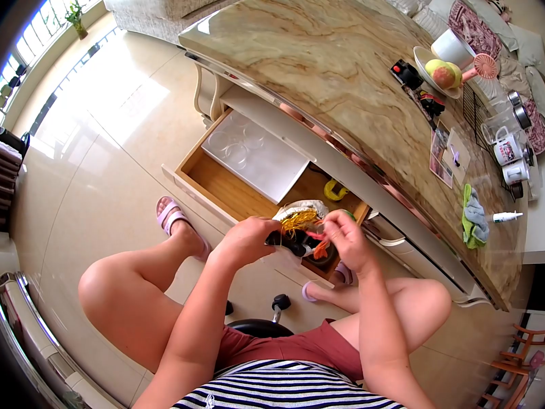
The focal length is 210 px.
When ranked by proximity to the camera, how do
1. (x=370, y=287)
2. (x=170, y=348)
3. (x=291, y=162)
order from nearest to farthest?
(x=170, y=348)
(x=370, y=287)
(x=291, y=162)

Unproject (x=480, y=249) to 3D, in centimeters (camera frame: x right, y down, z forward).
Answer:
(49.2, 10.8, 30.4)

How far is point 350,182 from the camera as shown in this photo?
1.741 ft

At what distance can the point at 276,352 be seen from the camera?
31.9 cm

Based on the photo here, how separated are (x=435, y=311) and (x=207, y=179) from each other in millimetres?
652

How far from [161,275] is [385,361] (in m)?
0.473

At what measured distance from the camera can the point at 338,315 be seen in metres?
0.652

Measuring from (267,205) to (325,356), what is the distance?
16.05 inches

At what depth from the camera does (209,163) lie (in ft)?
1.906

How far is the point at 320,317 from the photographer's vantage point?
66.4 cm

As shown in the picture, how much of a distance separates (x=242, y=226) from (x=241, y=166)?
0.266 metres

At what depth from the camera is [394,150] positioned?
30.6 centimetres

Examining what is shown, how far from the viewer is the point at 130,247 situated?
0.652m

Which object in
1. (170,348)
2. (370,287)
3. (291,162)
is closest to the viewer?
(170,348)

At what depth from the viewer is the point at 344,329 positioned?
0.393 metres

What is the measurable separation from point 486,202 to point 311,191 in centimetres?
52.2

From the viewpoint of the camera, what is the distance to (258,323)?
1.711ft

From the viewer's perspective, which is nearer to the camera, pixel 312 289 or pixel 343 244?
pixel 343 244

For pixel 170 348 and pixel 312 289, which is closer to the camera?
pixel 170 348

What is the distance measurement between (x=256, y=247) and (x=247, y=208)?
0.236 metres

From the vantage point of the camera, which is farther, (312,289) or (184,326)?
(312,289)

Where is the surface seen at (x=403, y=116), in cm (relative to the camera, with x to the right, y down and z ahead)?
(25.0, -17.5, 32.3)

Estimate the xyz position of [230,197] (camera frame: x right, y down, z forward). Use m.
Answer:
(-0.115, -0.020, 0.568)
